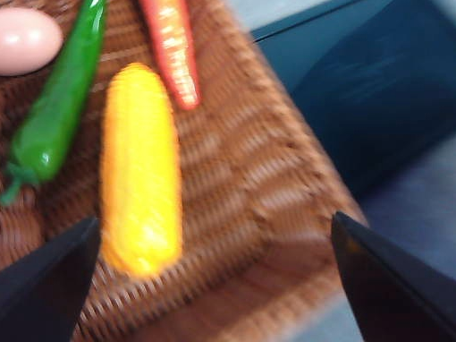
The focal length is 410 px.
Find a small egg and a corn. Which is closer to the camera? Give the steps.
Small egg: at (11, 39), depth: about 26.3 cm
Corn: at (139, 171), depth: about 23.1 cm
Comparison: 23.1 < 26.3
Closer to the camera: corn
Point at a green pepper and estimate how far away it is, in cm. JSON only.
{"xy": [63, 106], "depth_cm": 25.7}
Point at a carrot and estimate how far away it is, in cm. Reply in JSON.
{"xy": [161, 2], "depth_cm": 28.9}
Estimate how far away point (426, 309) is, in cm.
7.5
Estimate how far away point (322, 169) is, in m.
0.246
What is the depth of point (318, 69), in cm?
36.0
